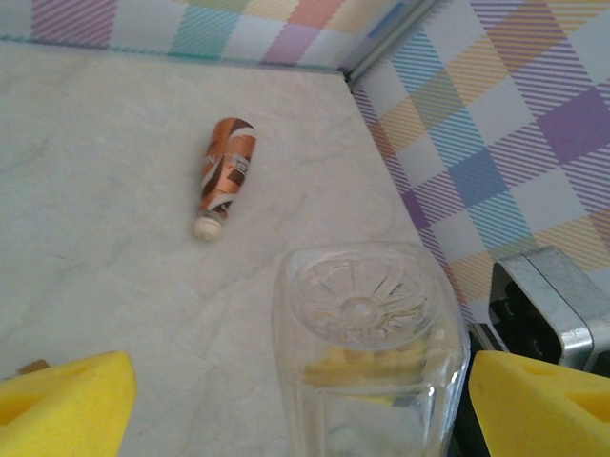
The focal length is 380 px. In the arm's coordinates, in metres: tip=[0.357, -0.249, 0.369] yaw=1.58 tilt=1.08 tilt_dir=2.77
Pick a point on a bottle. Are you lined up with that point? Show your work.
Bottle: at (233, 138)
Where the gripper would land, going straight down: (90, 417)
Error right in the image ≈ 0.084 m
Error up in the image ≈ 0.323 m
Image right, in the arm's axes = (cos(yaw), sin(yaw)) = (cos(1.58), sin(1.58)) = (-0.009, 1.000)
Image up, in the arm's axes = (-sin(yaw), cos(yaw)) = (-1.000, -0.009)
Move = error right × image right + error up × image up = 0.084 × (-0.009, 1.000) + 0.323 × (-1.000, -0.009) = (-0.324, 0.081) m
Target = tip + move = (0.357, -0.249) + (-0.324, 0.081) = (0.033, -0.168) m
Distance to move = √((-0.324)² + 0.081²) = 0.334 m
Lined up (within 0.02 m)? 0.334 ≥ 0.02, so no
